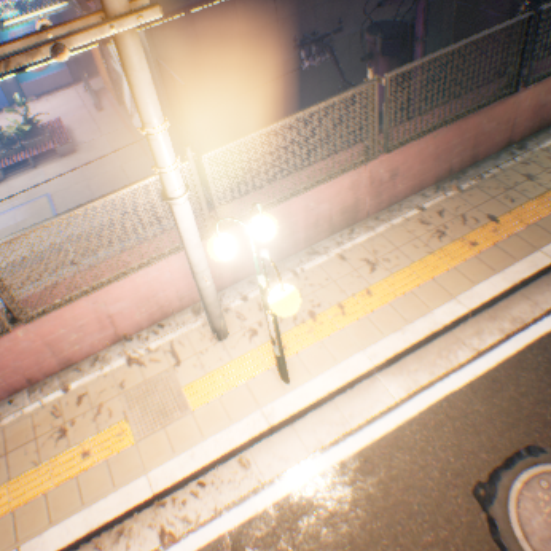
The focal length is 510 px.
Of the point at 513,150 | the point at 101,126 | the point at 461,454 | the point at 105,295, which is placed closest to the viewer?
the point at 461,454

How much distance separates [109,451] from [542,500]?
4.30 m

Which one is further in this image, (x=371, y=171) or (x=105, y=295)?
(x=371, y=171)

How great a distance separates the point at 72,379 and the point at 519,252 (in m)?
5.96

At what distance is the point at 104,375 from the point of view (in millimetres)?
6448

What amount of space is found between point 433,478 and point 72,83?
2688 cm

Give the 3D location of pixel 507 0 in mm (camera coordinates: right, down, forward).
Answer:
(4061, -4881, 8828)

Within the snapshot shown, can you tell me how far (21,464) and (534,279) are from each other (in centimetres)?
654

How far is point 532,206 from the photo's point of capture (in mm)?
7499

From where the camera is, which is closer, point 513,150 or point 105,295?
point 105,295

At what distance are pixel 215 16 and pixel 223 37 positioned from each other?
77 cm

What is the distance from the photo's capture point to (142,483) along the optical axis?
556 centimetres

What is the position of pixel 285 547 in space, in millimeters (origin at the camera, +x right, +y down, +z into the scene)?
(52, 2496, 5283)

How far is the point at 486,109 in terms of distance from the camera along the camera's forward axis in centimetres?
751

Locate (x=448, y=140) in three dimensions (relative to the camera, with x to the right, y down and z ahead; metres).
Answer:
(2.48, -2.01, 7.52)

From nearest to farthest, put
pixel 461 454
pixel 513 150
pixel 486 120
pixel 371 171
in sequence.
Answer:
pixel 461 454 < pixel 371 171 < pixel 486 120 < pixel 513 150

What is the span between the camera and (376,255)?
7.24 meters

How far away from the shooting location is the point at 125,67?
3783 mm

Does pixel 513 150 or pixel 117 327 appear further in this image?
pixel 513 150

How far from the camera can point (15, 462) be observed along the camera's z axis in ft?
19.1

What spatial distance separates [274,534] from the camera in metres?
5.36

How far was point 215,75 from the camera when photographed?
1697cm

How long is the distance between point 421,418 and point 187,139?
14.6 metres
